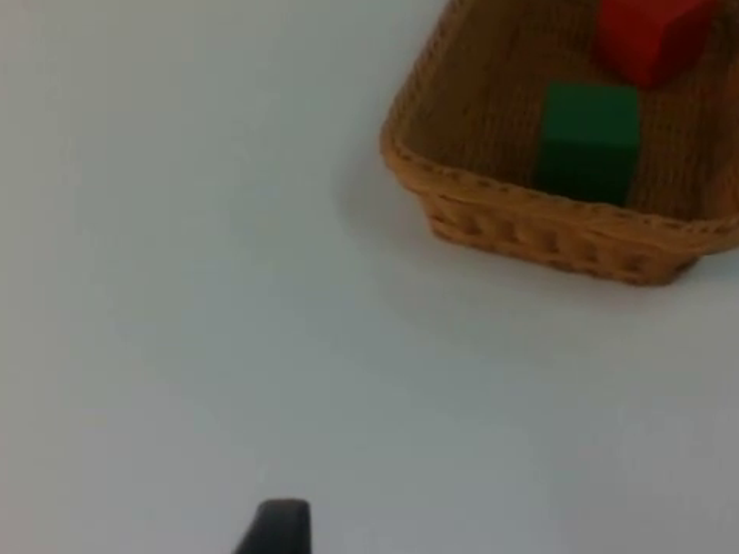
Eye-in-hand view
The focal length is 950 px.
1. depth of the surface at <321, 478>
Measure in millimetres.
The camera is 438 mm from the surface at <321, 478>.
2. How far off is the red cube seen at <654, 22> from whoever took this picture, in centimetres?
Approximately 57.1 cm.
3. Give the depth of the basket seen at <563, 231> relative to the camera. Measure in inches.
Maybe 18.7 in.
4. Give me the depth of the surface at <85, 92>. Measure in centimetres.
About 62.6 cm.
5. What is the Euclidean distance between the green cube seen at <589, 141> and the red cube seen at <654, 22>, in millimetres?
Best guess: 122 mm.
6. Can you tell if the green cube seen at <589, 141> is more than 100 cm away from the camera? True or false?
False
